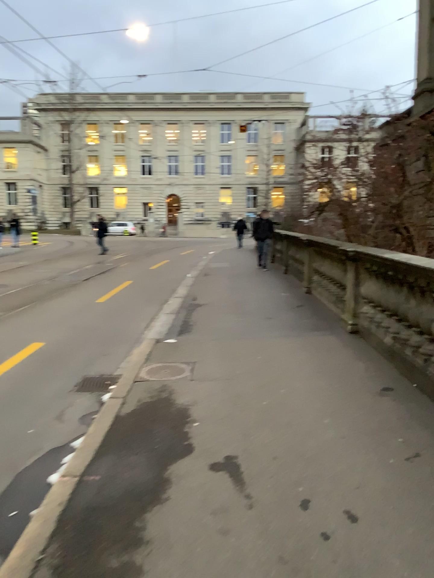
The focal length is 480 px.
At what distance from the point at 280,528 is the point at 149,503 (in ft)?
2.31

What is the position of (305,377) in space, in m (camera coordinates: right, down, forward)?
(0.82, 0.87, 4.41)

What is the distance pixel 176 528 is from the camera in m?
2.33

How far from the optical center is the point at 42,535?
7.62ft

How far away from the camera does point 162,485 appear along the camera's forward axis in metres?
2.71

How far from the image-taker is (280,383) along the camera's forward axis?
14.0 feet

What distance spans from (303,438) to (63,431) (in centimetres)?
178

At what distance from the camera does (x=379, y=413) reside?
358 centimetres

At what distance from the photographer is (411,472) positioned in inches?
109

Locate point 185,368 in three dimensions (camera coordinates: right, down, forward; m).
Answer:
(-0.31, 0.85, 4.75)

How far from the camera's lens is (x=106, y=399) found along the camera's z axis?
408 cm

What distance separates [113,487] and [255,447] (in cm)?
95

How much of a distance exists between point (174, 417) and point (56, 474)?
0.95m

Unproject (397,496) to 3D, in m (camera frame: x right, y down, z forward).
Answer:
(0.96, 1.13, 2.53)

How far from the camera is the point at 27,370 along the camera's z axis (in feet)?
16.1

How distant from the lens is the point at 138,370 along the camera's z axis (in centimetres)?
478
